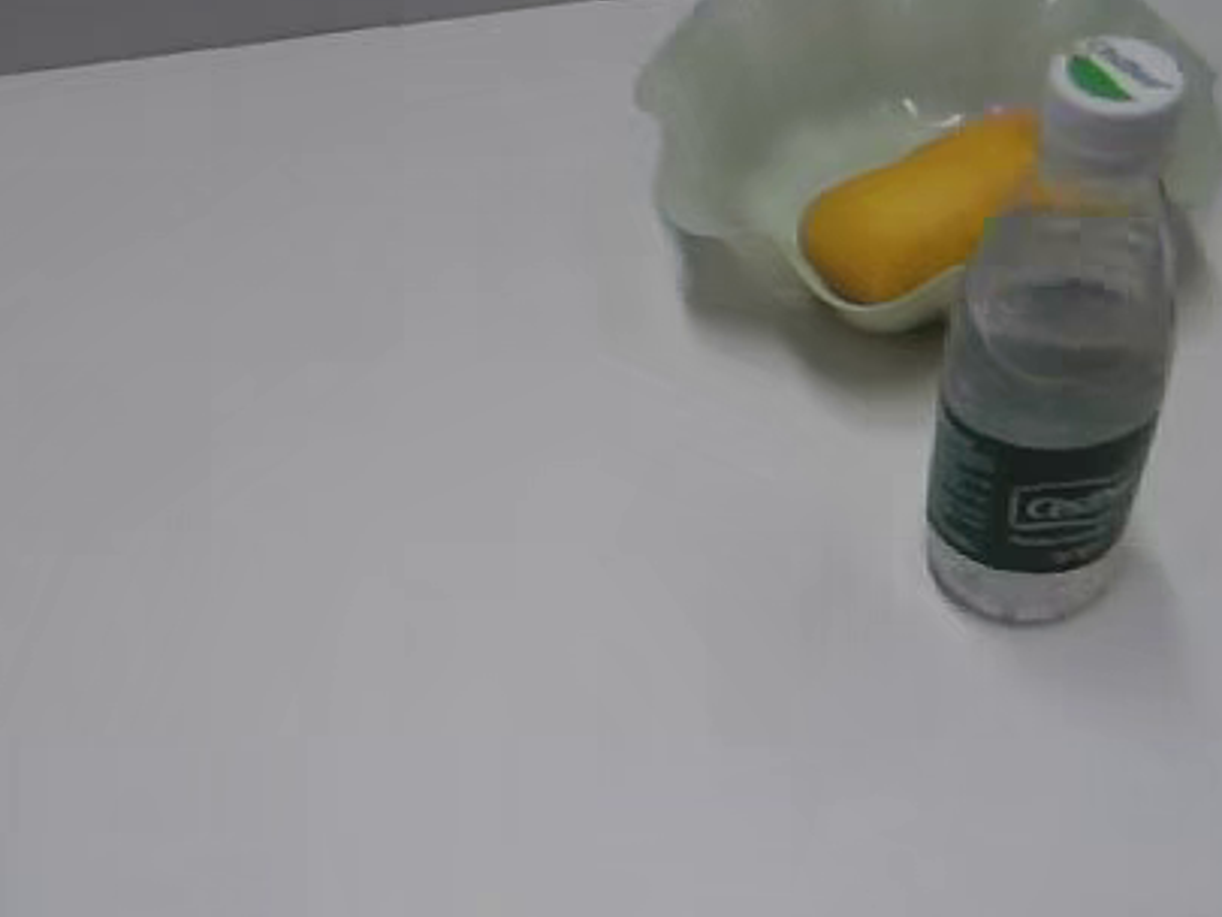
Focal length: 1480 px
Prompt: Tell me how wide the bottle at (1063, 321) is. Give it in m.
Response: 0.056 m.

